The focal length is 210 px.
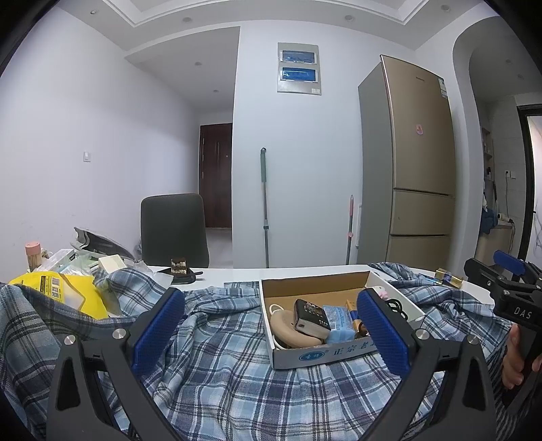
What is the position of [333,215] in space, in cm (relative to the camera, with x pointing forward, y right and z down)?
(147.9, 45.4, -9.5)

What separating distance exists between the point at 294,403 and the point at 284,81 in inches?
66.96

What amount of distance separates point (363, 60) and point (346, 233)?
4.902ft

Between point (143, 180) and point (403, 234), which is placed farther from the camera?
point (143, 180)

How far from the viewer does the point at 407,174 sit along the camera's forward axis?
35.93 inches

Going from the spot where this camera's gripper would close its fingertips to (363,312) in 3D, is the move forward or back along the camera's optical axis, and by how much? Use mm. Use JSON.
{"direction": "back", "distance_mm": 44}

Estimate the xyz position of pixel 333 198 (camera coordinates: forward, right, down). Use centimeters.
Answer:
(145.3, 45.4, -21.7)

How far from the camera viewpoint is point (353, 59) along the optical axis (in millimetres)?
1191

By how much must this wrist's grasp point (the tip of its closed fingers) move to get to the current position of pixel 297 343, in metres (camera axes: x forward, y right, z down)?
(0.097, 0.032, 0.106)

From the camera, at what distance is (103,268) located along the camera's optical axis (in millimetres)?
314

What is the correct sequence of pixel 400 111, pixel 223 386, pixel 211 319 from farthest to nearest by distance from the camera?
1. pixel 400 111
2. pixel 211 319
3. pixel 223 386

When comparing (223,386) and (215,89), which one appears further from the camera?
(215,89)

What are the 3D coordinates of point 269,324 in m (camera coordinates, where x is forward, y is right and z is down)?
(0.257, -0.003, 0.127)

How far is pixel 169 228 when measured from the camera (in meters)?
1.005

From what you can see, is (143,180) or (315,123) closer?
(315,123)

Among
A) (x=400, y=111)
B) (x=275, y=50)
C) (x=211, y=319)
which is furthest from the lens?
(x=275, y=50)

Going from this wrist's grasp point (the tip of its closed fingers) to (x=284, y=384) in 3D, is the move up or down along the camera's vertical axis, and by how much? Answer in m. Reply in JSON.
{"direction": "down", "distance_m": 0.146}

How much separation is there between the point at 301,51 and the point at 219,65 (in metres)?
1.296

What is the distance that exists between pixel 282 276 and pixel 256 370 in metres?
0.299

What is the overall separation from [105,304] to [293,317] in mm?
336

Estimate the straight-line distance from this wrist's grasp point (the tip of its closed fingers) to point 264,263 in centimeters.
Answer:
145.0

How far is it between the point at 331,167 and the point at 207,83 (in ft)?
7.947

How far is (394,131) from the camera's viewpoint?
0.867 meters

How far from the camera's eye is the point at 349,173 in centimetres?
141.0

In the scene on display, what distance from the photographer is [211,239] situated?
364.6cm

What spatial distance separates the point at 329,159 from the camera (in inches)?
54.97

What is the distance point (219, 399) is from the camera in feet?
0.502
